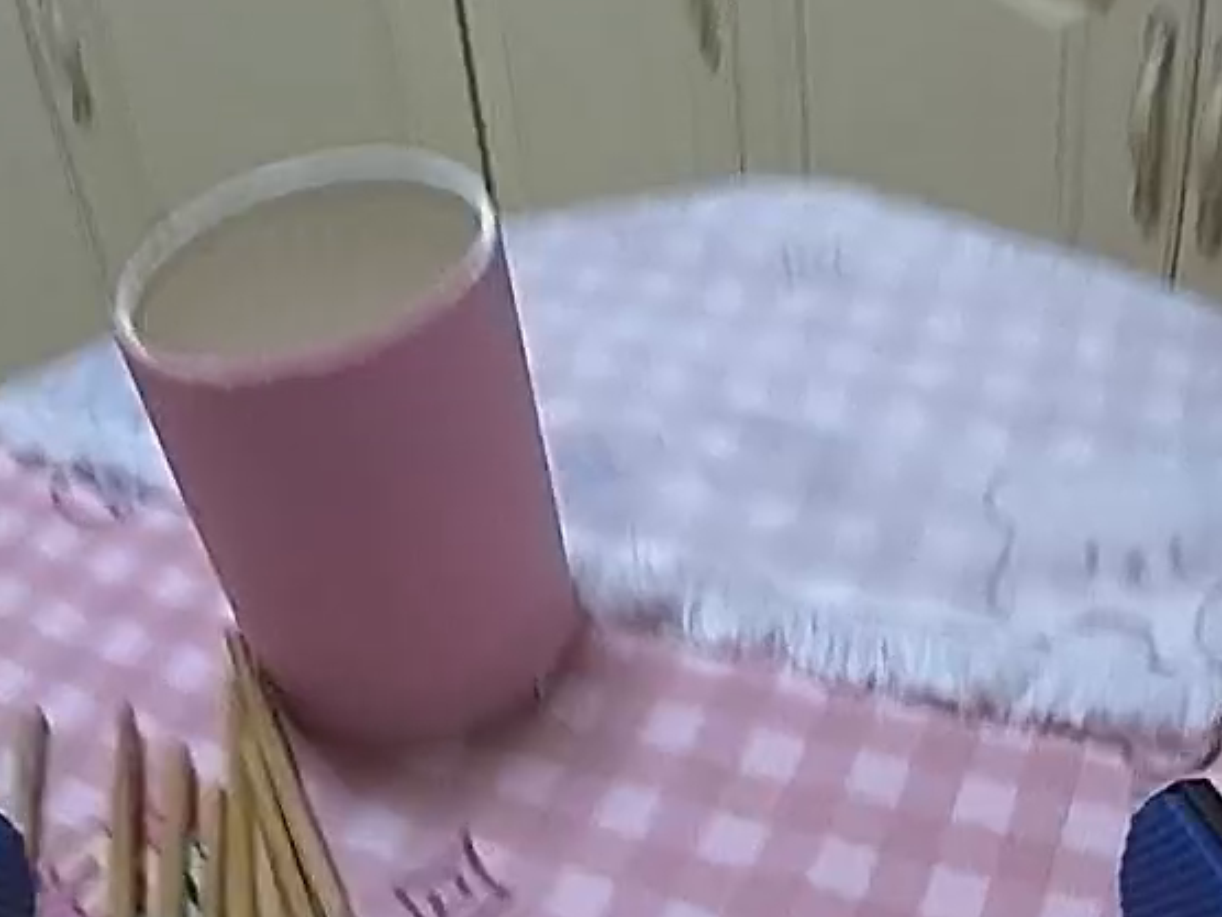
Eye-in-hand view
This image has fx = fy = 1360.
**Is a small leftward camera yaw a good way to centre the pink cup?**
yes

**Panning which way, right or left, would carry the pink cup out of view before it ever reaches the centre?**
right

